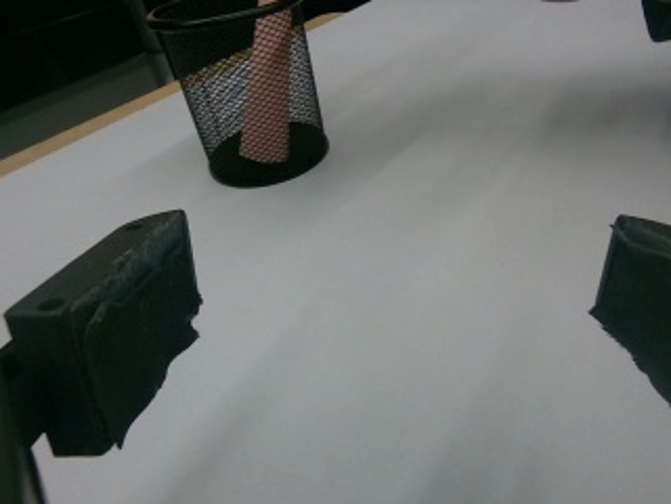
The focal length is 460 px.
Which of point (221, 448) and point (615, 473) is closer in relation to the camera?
point (615, 473)

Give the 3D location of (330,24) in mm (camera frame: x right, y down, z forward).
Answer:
(-6, -294, 585)

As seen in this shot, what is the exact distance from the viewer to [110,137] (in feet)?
1.31

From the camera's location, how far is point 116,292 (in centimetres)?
7.3

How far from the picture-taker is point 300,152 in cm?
29.0

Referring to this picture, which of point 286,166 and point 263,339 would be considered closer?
point 263,339

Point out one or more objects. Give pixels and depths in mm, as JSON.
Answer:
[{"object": "cup", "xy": [225, 95], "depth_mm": 261}, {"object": "pink handle", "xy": [267, 85], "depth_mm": 257}]

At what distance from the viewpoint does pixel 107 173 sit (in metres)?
0.34

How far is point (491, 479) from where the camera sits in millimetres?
132

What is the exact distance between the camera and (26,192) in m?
0.34

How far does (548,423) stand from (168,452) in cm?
12.8

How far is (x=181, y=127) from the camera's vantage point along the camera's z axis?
38.9cm

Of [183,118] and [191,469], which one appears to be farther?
[183,118]

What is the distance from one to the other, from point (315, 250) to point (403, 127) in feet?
0.46

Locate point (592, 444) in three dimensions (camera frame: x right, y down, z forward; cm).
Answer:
(7.9, 5.9, 13.5)

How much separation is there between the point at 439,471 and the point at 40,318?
11.8cm

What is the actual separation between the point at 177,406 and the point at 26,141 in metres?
1.68

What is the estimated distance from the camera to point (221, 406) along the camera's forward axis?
17.0 centimetres
